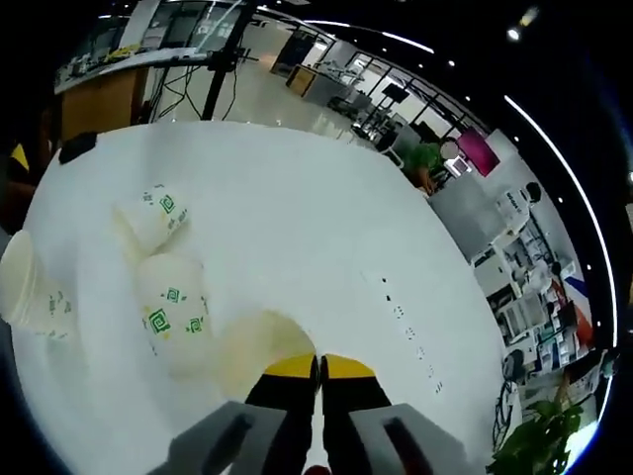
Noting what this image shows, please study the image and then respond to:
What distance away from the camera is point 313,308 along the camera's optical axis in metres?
0.25

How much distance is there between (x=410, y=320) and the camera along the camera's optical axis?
33.0cm

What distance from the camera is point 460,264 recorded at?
0.63m

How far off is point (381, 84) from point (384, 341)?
5727mm

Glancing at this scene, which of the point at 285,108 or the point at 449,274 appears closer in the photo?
the point at 449,274

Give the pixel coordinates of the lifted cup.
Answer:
[252,351]

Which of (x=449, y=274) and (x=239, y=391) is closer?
(x=239, y=391)

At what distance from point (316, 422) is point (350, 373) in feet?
0.49

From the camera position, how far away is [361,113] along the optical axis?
409.5 centimetres

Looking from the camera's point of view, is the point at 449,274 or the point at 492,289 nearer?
the point at 449,274

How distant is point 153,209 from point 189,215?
0.280ft

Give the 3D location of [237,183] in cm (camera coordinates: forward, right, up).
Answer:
(30.5, -12.9, 11.1)

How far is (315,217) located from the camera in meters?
0.35

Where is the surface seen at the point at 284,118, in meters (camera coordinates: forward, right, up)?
(2.406, -0.463, 1.843)

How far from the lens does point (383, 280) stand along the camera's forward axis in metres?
0.35

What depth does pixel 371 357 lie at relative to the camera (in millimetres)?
249

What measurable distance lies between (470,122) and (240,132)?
5132mm

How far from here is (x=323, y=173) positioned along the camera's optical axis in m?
0.46
